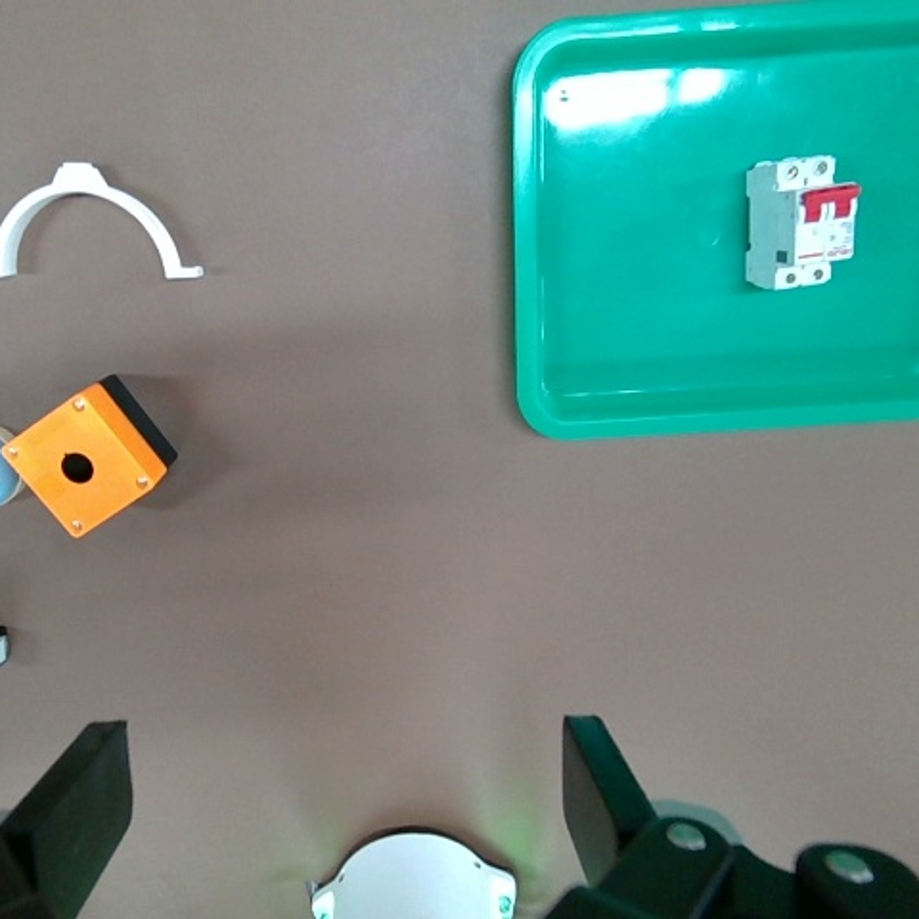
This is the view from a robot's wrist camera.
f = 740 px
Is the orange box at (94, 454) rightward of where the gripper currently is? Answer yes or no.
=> No.
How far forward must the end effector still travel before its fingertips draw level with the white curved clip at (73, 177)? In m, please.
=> 0.343m.
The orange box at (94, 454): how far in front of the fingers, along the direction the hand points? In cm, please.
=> 33.0cm.
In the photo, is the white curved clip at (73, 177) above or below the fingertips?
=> Above.
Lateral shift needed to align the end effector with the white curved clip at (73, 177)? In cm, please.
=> Left 19.5cm.
